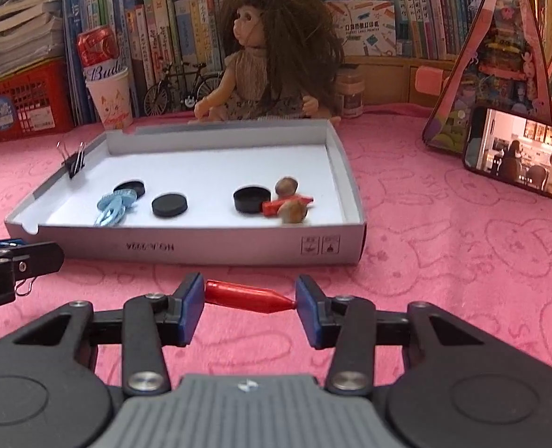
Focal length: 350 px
> Which has the larger distance to the camera, point <288, 71> or the red cone-tipped peg at <246, 296>?
Point <288, 71>.
> Range to point <450, 60> (mm)?
530mm.
> What's the distance from my viewpoint to point <237, 366> (mm)?
183mm.
> What depth does the camera see point <424, 163> at (mm)?
385mm.
> Camera distance of point <525, 212> (mm)?
287mm.
> Measure point <288, 71> to the red cone-tipped peg at <246, 296>, straight line. Report lengths in mm.
388mm.
